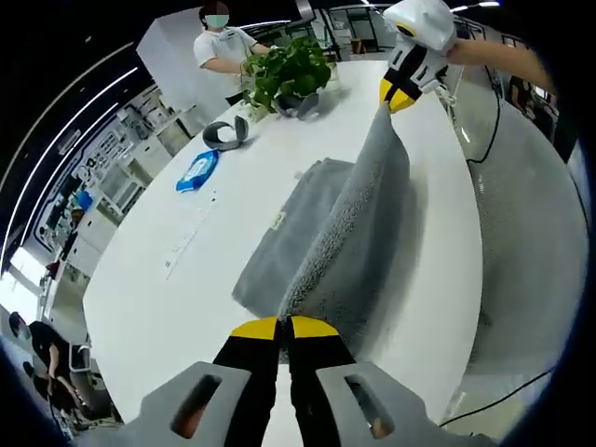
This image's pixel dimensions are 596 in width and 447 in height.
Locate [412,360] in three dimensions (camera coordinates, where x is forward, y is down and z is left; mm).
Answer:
(168, 166, -149)

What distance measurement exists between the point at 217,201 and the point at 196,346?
34.1cm

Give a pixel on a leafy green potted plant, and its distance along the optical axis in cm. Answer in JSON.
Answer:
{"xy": [289, 69], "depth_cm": 51.4}

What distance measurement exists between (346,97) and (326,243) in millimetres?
763

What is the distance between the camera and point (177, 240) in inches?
17.22

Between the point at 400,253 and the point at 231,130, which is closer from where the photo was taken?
the point at 400,253

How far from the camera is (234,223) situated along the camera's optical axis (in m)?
0.403

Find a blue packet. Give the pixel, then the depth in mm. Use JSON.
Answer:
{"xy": [196, 170], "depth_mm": 573}

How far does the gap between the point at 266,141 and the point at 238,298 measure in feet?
1.574

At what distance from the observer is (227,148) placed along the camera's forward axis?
62.9cm

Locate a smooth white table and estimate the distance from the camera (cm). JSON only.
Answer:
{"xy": [158, 279], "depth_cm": 38.1}

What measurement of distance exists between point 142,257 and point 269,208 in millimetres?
418

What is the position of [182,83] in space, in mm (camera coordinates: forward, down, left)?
(2157, -2280, 1749)

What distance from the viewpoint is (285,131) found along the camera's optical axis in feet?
1.922

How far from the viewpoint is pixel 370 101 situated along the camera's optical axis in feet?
1.896

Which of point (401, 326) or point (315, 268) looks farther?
point (401, 326)

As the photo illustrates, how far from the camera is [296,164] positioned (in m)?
0.457

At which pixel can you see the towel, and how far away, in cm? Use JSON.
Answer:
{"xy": [321, 243], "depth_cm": 12.8}

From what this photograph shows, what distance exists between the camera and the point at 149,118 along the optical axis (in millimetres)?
2359

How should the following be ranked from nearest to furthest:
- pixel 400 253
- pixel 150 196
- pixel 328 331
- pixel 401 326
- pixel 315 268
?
pixel 328 331 < pixel 315 268 < pixel 401 326 < pixel 400 253 < pixel 150 196

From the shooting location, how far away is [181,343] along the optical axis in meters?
0.272
